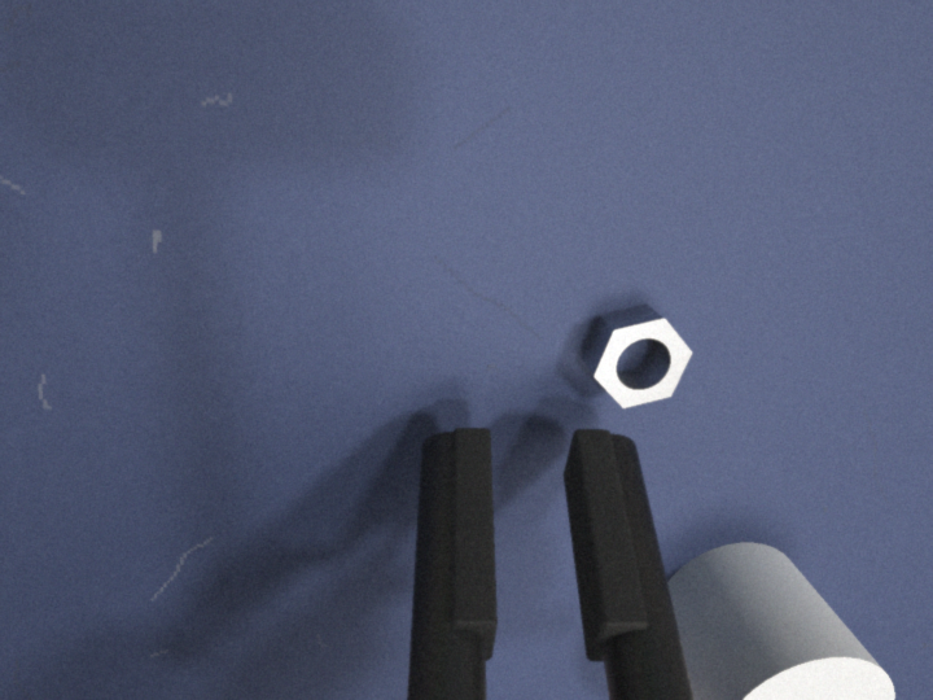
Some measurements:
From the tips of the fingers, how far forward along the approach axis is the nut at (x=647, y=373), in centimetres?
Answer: 1.7 cm
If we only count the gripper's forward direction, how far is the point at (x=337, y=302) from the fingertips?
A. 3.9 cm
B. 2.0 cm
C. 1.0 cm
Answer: B
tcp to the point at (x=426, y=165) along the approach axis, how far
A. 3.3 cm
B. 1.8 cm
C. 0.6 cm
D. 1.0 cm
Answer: A
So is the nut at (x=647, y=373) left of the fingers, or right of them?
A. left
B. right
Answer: B
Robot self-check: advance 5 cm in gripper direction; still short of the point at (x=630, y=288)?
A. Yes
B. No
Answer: B
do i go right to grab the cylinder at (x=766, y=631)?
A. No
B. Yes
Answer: B
